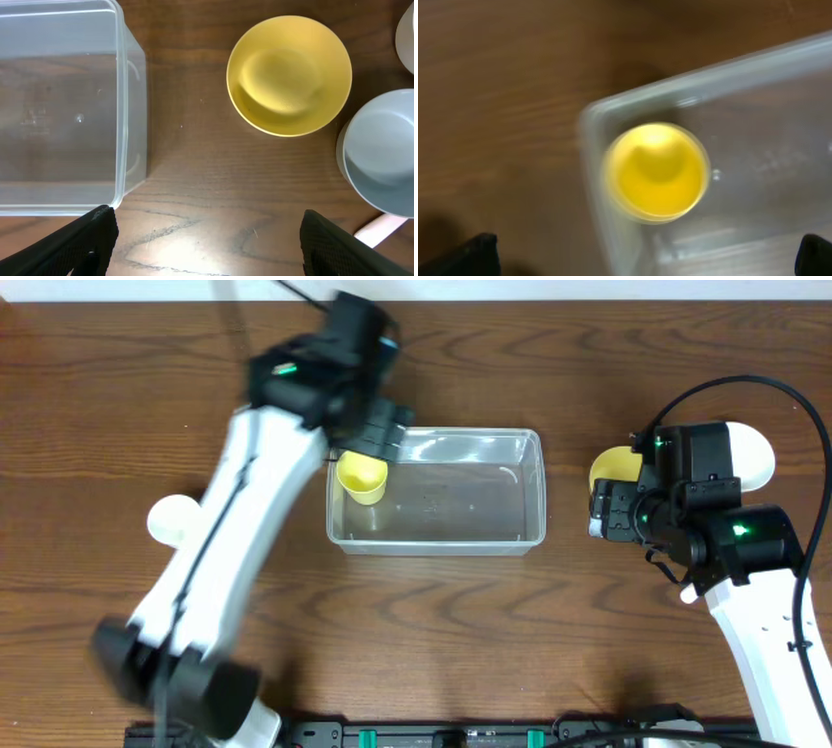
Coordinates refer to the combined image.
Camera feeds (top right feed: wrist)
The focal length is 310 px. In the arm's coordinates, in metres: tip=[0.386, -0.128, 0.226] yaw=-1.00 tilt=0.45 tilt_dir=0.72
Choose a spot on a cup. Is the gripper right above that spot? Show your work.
Cup: at (655, 170)
Where the gripper would land: (656, 178)
Offset right in the picture ≈ -0.001 m
Offset up in the picture ≈ 0.006 m
Picture right, in the arm's axes = (cos(yaw), sin(yaw)) = (cos(-1.00), sin(-1.00)) = (0.540, -0.841)
Picture up, in the arm's axes = (-sin(yaw), cos(yaw)) = (0.841, 0.540)
Move = offset right × picture right + offset up × picture up = -0.001 × (0.540, -0.841) + 0.006 × (0.841, 0.540) = (0.005, 0.004) m
New position = tip + move = (0.386, -0.128) + (0.005, 0.004) = (0.391, -0.124) m
Distance to move = √(0.005² + 0.004²) = 0.006 m
Lined up (within 0.02 m)? 0.006 < 0.02, so yes
